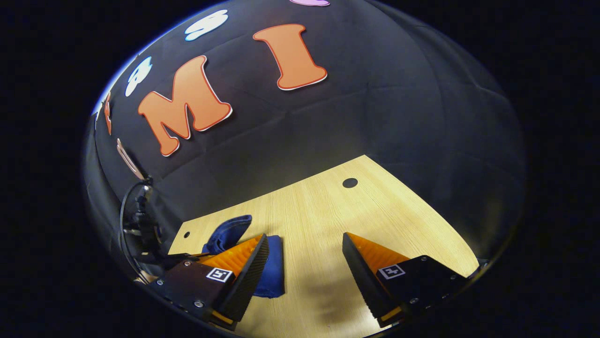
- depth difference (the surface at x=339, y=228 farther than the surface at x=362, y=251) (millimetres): 234
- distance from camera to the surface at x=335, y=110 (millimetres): 469
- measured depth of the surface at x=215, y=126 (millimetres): 408
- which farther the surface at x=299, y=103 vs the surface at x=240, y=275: surface at x=299, y=103
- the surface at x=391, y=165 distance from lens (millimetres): 563
